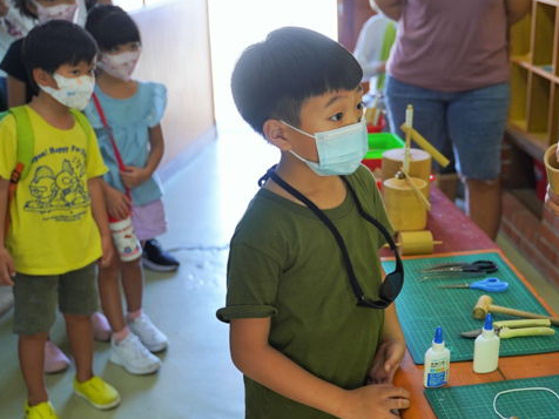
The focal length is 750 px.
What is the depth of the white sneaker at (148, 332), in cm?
284.1
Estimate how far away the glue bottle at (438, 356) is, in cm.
136.9
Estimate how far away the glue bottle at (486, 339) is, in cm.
143.3
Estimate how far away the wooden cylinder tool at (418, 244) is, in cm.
200.0
